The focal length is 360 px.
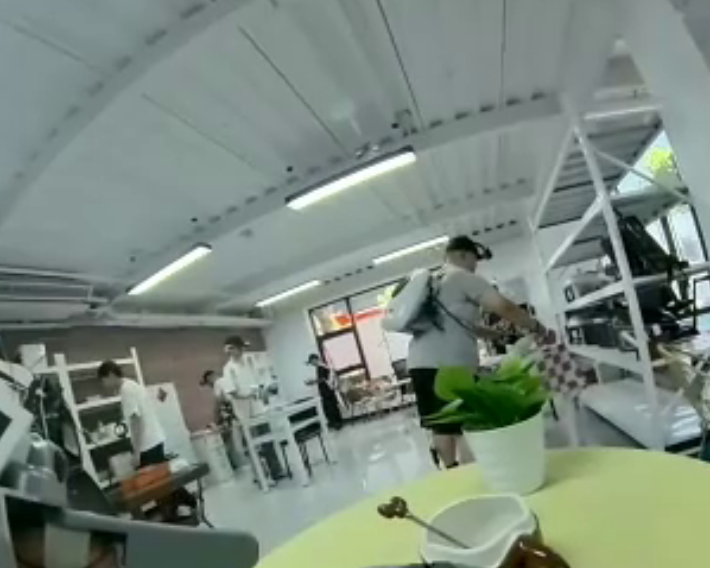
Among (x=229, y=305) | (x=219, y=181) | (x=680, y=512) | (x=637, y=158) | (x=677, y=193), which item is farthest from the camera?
(x=229, y=305)

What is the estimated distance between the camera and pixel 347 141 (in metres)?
3.175

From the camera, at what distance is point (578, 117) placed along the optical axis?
1.538 metres

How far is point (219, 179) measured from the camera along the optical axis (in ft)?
10.580

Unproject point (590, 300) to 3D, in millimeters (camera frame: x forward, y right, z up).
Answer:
(1878, 1391, -35)

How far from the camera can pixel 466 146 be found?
11.491ft

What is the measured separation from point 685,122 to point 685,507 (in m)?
1.812

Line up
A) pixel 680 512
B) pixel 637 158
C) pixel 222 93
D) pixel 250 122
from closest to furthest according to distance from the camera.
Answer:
pixel 680 512 → pixel 637 158 → pixel 222 93 → pixel 250 122

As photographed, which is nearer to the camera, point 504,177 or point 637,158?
point 637,158

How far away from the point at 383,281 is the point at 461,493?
165.84 inches

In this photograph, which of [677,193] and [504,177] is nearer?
[677,193]

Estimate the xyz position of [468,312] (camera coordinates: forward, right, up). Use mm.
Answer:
(1910, 621, -141)

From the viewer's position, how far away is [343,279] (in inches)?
185.22

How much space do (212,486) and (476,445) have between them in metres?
4.818

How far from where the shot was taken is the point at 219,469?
4245 mm

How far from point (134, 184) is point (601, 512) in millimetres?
3492

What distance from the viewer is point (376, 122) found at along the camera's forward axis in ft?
9.831

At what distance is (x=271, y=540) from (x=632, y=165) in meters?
3.535

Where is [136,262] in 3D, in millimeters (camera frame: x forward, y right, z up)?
(4134, -2544, 347)

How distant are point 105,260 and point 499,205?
4660 mm

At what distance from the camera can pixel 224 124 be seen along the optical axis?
2608mm

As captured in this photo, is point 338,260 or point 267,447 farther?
point 338,260

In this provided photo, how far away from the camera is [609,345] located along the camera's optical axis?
1958 mm
